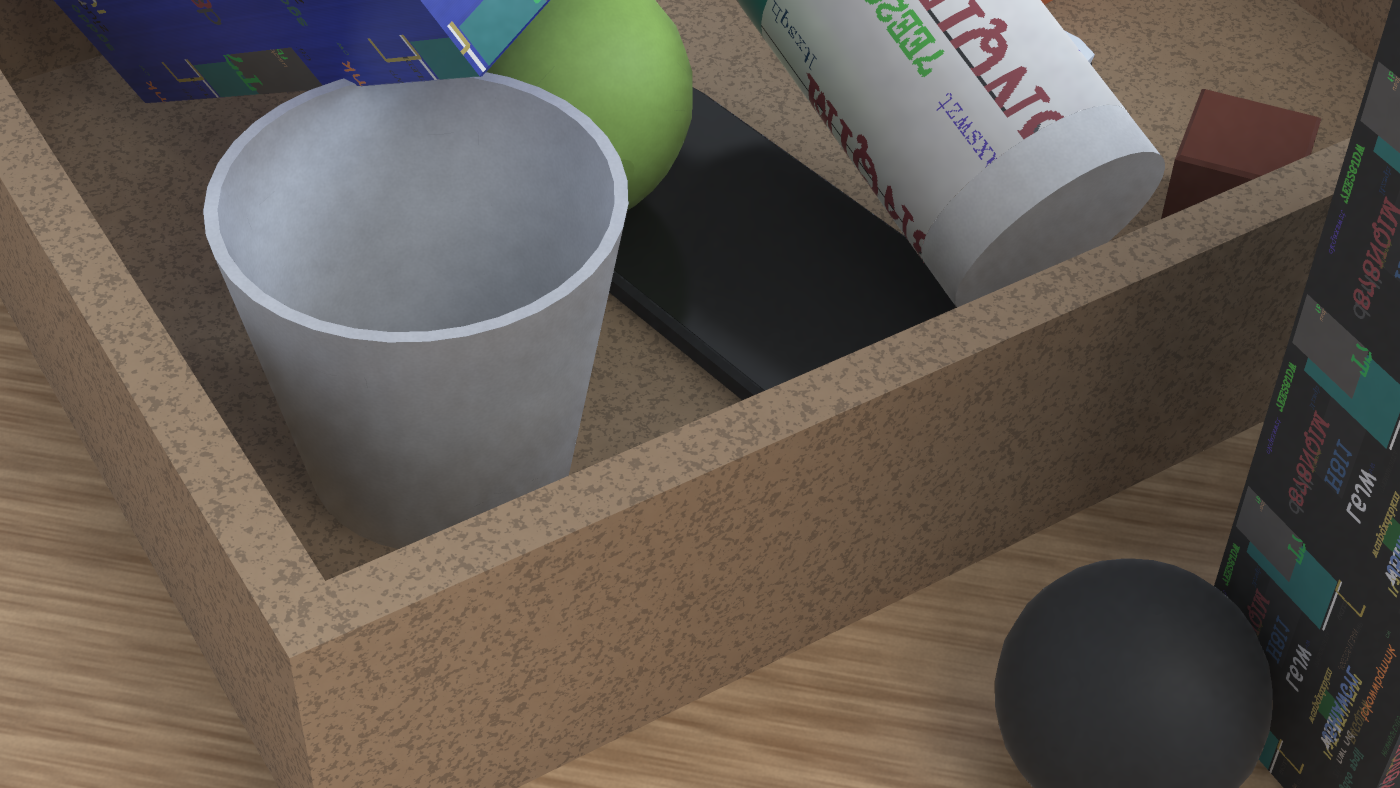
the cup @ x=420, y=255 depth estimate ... 20.6 inches.
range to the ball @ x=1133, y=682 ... 16.5 inches.
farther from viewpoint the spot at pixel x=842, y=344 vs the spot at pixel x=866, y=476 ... The spot at pixel x=842, y=344.
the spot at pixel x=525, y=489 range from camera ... 19.5 inches.
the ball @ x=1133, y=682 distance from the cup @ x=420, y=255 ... 8.1 inches.
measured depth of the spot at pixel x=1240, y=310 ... 19.7 inches.
